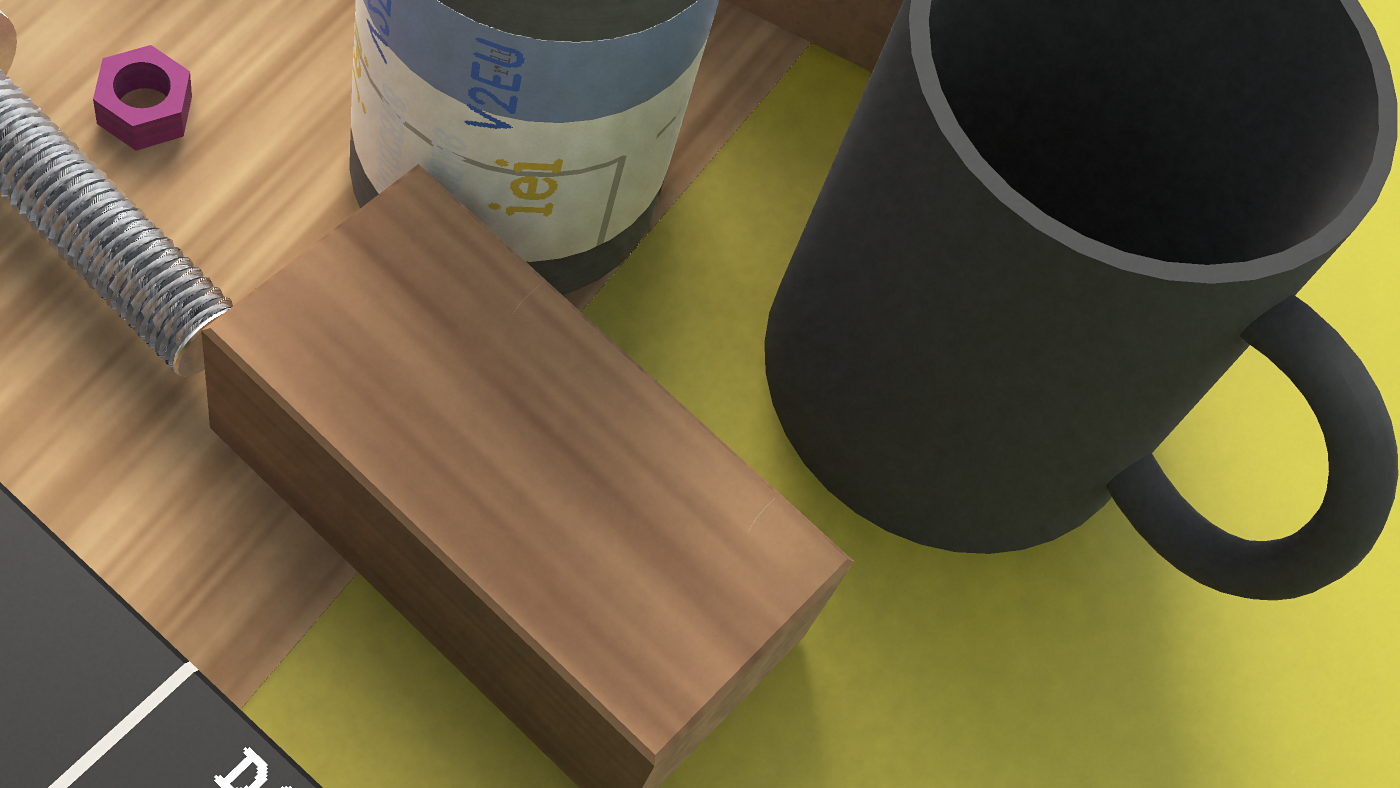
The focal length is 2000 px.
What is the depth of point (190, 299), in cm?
33.8
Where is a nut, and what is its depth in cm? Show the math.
Location: (139, 76)
Edges: (95, 111), (190, 84)
Apparent size = sqrt((190 - 95)^2 + (111 - 84)^2) = 99 px
Real size: about 1.8 cm
Depth = focal length * real size / apparent size = 2000 * 1.8 / 99 = 36.4 cm
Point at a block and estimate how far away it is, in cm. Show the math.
Location: (516, 485)
Edges: (388, 601), (627, 355)
Apparent size = sqrt((627 - 388)^2 + (601 - 355)^2) = 343 px
Real size: about 5.9 cm
Depth = focal length * real size / apparent size = 2000 * 5.9 / 343 = 34.4 cm
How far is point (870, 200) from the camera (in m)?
0.311
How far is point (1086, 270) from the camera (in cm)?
28.0
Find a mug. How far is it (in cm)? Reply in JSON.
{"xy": [1058, 336], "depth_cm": 29.6}
